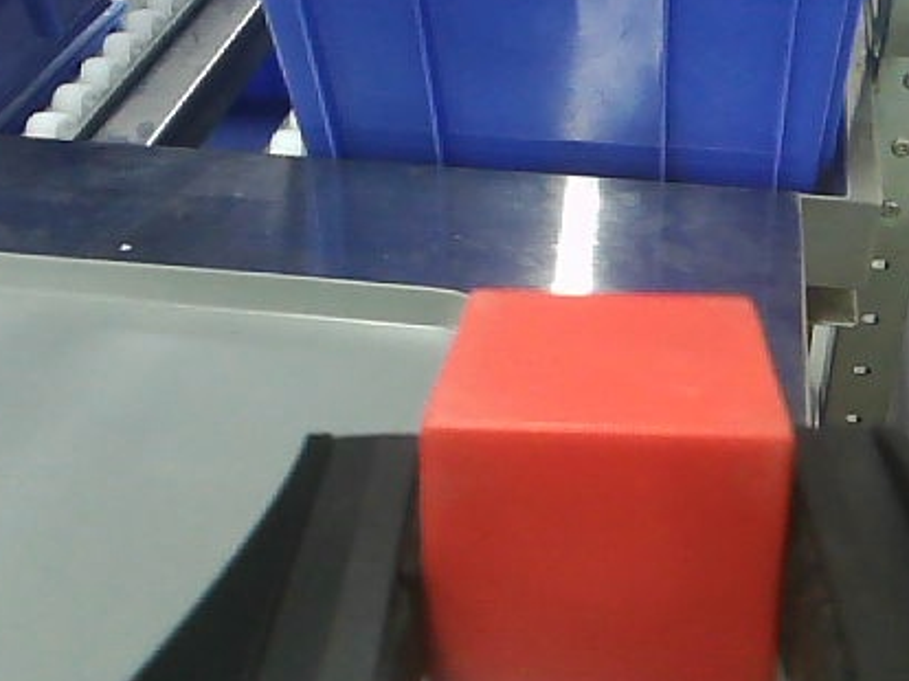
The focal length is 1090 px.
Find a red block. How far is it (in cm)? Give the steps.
Location: (611, 442)
Edges: (422, 506), (784, 519)
Apparent span = √((784 − 422)² + (519 − 506)²) = 362 px
Actual span ≈ 3.3 cm
Distance = focal length × actual span / apparent span = 1090 × 3.3 / 362 = 9.9 cm
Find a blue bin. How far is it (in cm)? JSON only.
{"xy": [651, 20], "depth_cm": 56.0}
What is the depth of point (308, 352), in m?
0.48
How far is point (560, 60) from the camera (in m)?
0.58
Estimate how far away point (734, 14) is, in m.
0.55
